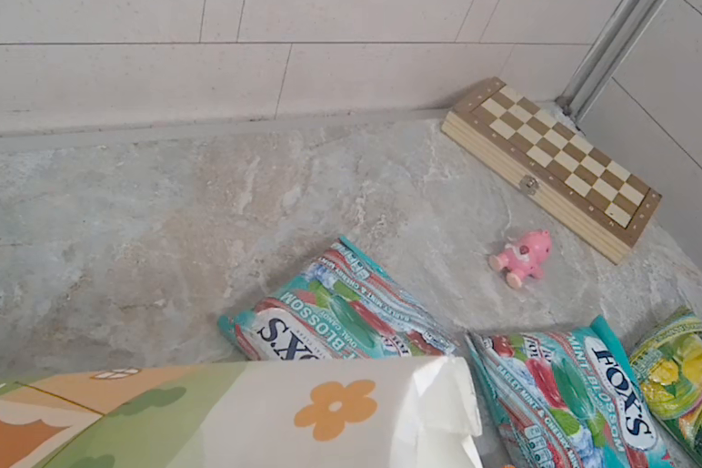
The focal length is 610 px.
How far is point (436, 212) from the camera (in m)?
0.628
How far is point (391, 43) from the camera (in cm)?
67.3
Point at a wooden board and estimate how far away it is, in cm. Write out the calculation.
Pixel: (593, 195)
Edges: (464, 96), (642, 232)
Span in the image = sqrt((642 - 464)**2 + (232 - 96)**2) = 224 px
Real span ~ 24.5 cm
Depth = focal length * real span / span in the image = 610 * 24.5 / 224 = 66.7 cm
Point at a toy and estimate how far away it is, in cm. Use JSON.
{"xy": [520, 259], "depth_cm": 59.4}
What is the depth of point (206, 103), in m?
0.624
